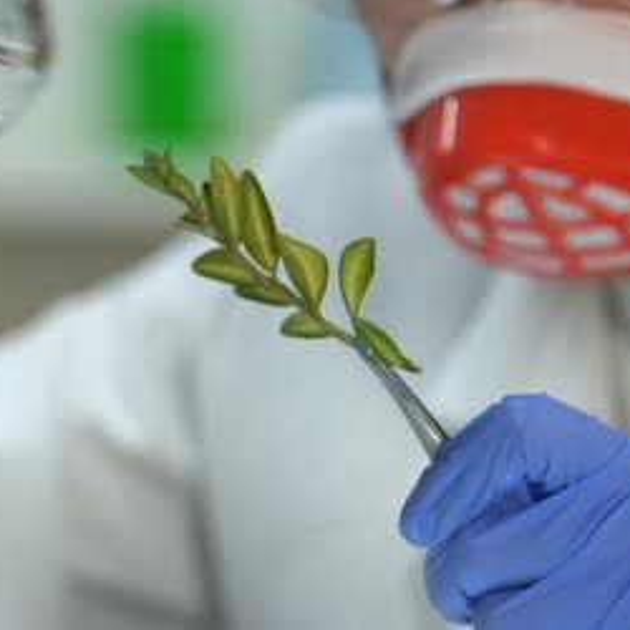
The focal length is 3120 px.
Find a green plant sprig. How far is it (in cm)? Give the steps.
Position in the image: (270, 255)
Edge pixels: (144, 157), (419, 369)
Span in pixels = √((419 - 144)² + (369 - 157)²) = 347 px
Real span ≈ 9.0 cm
Distance from the camera = focal length · real span / span in pixels = 3120 · 9.0 / 347 = 80.9 cm
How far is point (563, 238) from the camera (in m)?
1.063
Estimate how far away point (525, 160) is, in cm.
103.4
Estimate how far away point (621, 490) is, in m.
0.869
